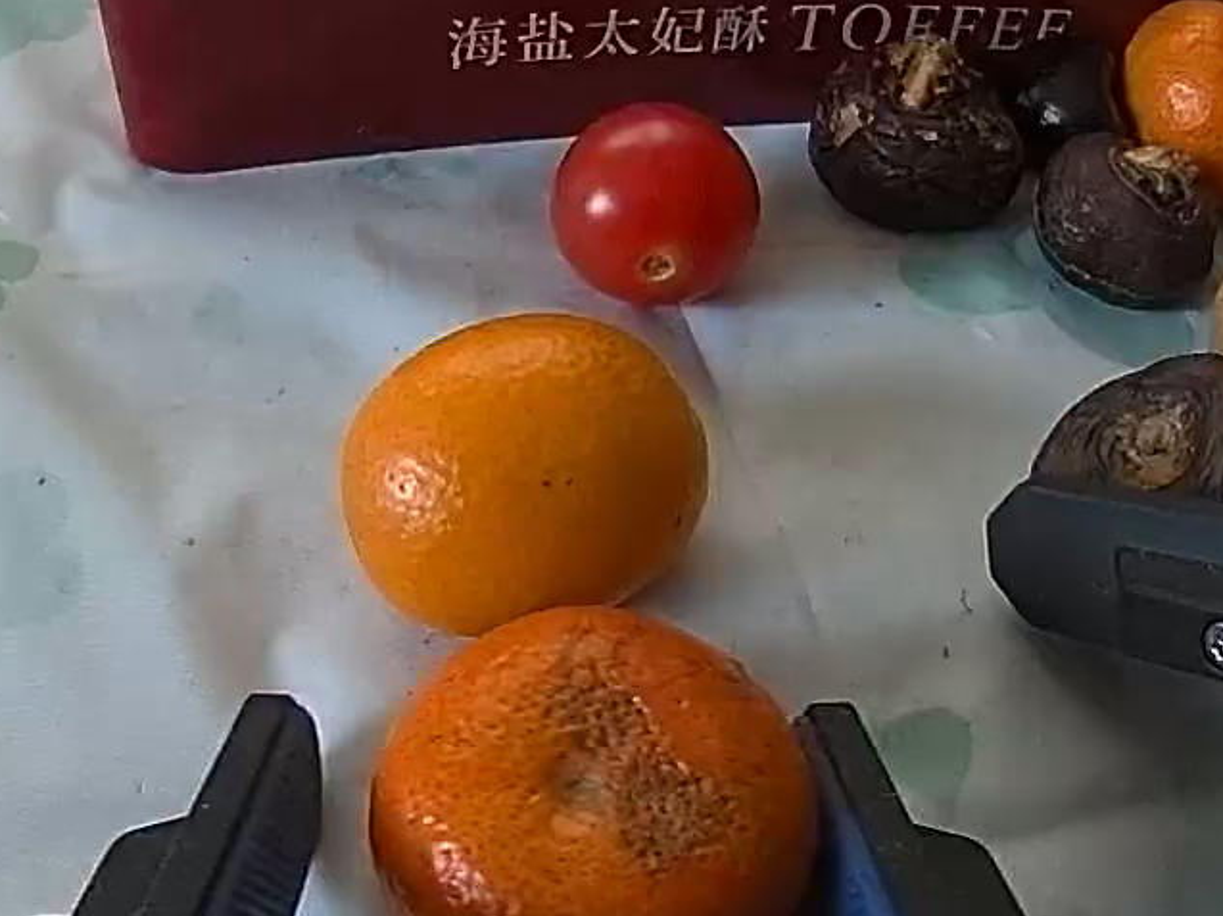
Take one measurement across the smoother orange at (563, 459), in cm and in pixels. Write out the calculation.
Actual span ≈ 4.2 cm
Edges: (338, 509), (706, 428)
Span in the image = √((706 − 338)² + (509 − 428)²) = 377 px
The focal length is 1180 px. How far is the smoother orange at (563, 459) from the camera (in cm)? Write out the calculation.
Distance from the camera = focal length × actual span / span in the image = 1180 × 4.2 / 377 = 13.1 cm
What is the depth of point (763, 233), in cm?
19.1
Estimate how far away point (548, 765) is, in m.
0.095
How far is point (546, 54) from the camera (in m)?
0.195
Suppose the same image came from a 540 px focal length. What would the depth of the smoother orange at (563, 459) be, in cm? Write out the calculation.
Distance from the camera = focal length × actual span / span in the image = 540 × 4.2 / 377 = 6.0 cm
